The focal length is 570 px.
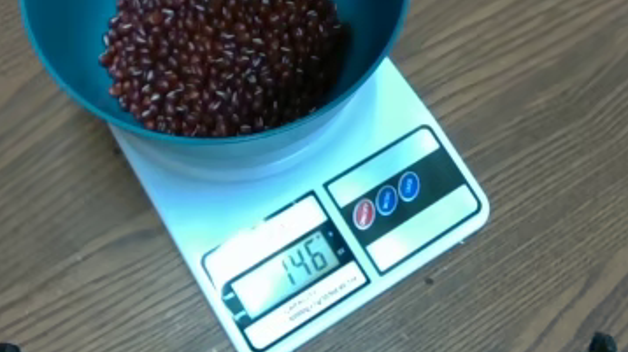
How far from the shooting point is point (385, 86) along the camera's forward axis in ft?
1.044

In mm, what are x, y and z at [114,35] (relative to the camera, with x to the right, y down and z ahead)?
(-100, -70, 285)

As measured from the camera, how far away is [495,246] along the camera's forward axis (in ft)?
1.023

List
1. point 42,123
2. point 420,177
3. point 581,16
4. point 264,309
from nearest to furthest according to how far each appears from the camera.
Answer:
point 264,309 → point 420,177 → point 42,123 → point 581,16

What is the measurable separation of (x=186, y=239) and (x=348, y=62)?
0.400 feet

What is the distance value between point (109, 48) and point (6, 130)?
9.3 centimetres

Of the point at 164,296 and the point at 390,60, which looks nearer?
the point at 164,296

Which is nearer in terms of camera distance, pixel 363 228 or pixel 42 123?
pixel 363 228

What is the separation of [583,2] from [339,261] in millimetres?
237

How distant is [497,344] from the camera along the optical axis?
0.295m

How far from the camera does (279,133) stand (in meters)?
0.224

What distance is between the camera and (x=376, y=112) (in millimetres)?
313

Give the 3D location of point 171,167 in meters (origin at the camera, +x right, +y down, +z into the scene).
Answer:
(-0.074, -0.004, 0.294)

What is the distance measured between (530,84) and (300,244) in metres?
0.174

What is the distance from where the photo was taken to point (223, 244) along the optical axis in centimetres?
28.9

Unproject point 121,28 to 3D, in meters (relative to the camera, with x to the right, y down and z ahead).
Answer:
(-0.096, -0.074, 0.284)

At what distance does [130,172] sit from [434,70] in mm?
188

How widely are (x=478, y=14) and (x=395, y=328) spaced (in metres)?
0.203

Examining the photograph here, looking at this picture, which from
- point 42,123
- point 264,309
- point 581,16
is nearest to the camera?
point 264,309

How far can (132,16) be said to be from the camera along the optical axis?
11.37 inches

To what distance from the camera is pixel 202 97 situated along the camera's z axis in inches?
10.75

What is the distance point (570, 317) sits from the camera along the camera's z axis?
0.987ft

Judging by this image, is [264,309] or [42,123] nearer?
[264,309]
